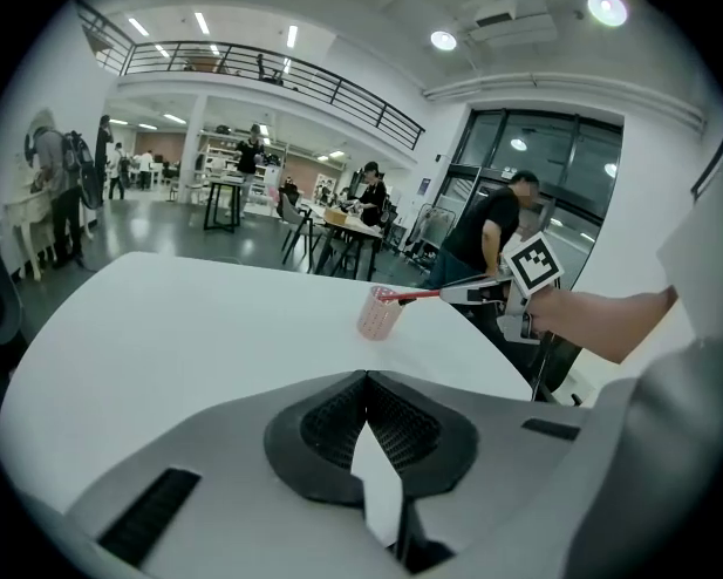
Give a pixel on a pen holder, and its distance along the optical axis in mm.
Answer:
(377, 312), 377 mm

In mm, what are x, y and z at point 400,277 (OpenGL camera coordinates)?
(729, 231, -3287)

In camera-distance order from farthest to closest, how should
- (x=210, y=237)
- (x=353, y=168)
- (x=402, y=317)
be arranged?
(x=353, y=168) → (x=210, y=237) → (x=402, y=317)

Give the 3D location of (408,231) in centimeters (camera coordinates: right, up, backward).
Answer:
(122.7, 152.1, -441.4)

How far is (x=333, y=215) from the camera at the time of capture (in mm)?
1550

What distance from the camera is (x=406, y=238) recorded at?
4.450m

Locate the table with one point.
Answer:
[163,325]

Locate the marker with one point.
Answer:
(413,297)

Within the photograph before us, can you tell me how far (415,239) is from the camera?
13.997 ft

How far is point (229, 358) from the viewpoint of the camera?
0.770ft

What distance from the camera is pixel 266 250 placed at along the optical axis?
2.262 meters

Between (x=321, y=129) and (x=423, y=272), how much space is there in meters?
4.272

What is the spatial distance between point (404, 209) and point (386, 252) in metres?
1.365

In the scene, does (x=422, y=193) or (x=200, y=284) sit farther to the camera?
(x=422, y=193)

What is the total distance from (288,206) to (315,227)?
1.525 ft

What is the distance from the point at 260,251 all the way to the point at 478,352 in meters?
2.499

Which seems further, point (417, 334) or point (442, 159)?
point (442, 159)

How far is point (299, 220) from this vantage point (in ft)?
6.082

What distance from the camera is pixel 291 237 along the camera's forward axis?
9.525ft

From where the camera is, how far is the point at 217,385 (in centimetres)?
19.2
